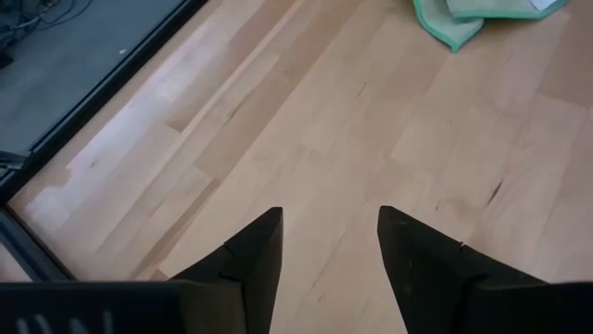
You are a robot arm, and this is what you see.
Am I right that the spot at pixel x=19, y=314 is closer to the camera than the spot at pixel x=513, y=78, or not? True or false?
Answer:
True
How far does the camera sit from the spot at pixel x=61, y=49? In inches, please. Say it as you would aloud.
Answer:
Eighty-one inches
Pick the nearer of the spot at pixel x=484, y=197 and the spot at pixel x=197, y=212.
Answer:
The spot at pixel x=484, y=197
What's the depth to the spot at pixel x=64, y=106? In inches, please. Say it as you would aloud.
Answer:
Seventy-one inches
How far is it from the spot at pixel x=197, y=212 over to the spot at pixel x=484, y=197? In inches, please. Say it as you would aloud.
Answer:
Eleven inches
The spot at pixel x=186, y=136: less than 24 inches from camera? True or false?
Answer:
True
